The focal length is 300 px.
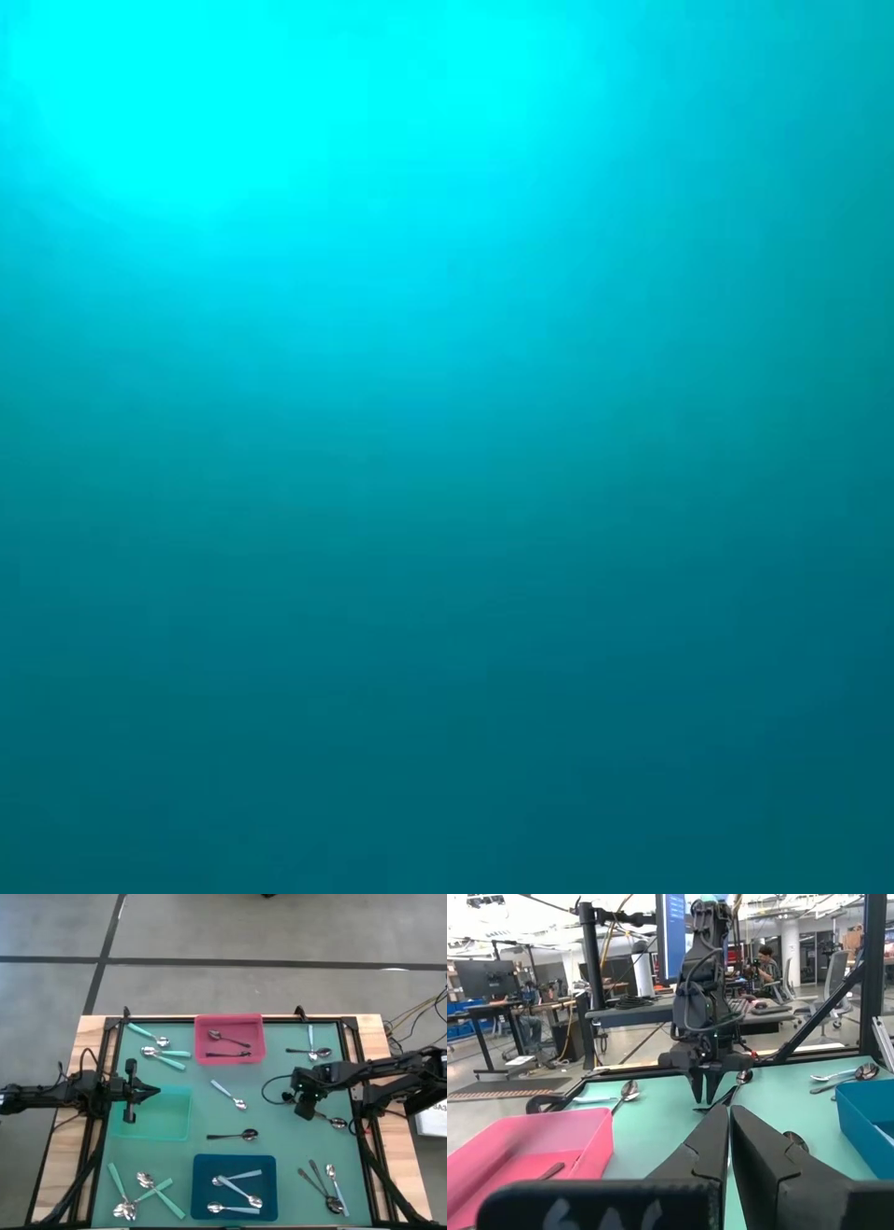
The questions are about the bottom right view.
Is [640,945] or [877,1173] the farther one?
[640,945]

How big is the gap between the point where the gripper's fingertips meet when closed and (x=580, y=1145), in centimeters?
44.4

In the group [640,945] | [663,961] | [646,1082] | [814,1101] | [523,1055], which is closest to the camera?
[814,1101]

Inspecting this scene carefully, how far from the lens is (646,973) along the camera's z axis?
54.28 inches

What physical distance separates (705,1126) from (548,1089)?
3.639 meters

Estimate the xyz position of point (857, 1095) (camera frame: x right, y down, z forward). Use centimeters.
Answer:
(30.5, 5.6, 46.2)

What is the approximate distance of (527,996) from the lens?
4.069 m

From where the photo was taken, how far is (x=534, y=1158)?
50.3 centimetres

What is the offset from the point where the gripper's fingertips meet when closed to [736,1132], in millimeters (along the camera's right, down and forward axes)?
(-2, 0, -22)

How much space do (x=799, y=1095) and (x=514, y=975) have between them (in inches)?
158.50

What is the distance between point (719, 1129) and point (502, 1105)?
11.858 ft

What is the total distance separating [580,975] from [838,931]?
12.778 feet

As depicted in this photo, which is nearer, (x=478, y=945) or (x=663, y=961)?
(x=663, y=961)

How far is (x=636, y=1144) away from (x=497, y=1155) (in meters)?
0.210

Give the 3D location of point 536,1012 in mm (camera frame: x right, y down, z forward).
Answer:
(-1778, -656, 4241)

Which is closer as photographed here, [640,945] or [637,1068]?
[637,1068]

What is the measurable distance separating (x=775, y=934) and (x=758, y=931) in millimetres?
255

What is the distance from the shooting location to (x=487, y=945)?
15.384 ft

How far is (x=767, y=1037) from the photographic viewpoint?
113.5 centimetres

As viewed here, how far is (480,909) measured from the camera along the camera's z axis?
4514 millimetres

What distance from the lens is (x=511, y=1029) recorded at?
4068mm

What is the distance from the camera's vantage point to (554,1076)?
3918 millimetres

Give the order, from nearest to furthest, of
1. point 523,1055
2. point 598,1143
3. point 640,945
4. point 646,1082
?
point 598,1143
point 646,1082
point 640,945
point 523,1055

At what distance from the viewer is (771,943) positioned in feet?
14.473

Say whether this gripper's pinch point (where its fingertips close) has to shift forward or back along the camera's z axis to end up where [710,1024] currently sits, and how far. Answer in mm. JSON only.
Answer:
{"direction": "forward", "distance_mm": 410}

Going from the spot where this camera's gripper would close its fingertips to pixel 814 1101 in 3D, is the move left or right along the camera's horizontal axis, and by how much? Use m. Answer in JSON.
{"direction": "right", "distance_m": 0.247}

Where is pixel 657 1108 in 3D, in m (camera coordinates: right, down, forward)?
(-0.024, 0.093, 0.615)
